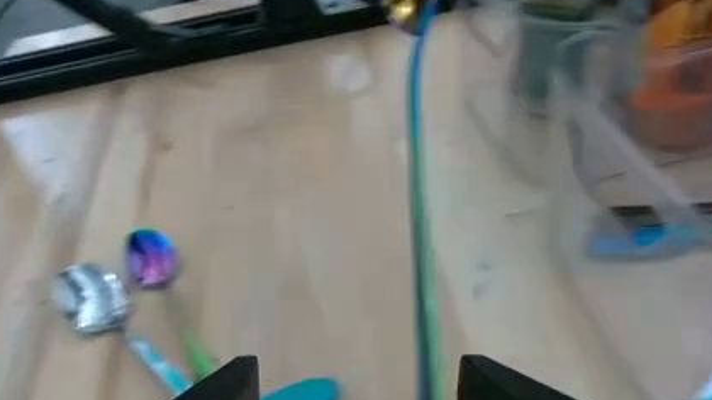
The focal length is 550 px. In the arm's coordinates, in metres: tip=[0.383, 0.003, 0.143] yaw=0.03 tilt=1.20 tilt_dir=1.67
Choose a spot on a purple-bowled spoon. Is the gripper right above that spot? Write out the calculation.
Purple-bowled spoon: pixel (151, 256)
Going straight down, the gripper lands: below the picture
Error right in the picture ≈ -0.129 m
Error up in the picture ≈ 0.195 m
Picture right, in the arm's axes = (cos(yaw), sin(yaw)) = (cos(0.03), sin(0.03)) = (1.000, 0.030)
Picture up, in the arm's axes = (-sin(yaw), cos(yaw)) = (-0.030, 1.000)
Move = error right · picture right + error up · picture up = -0.129 · (1.000, 0.030) + 0.195 · (-0.030, 1.000) = (-0.135, 0.191) m
Target = tip + move = (0.383, 0.003) + (-0.135, 0.191) = (0.248, 0.194) m
Length of the move = √((-0.135)² + 0.191²) = 0.234 m
Lined up (within 0.02 m)? 0.234 ≥ 0.02, so no
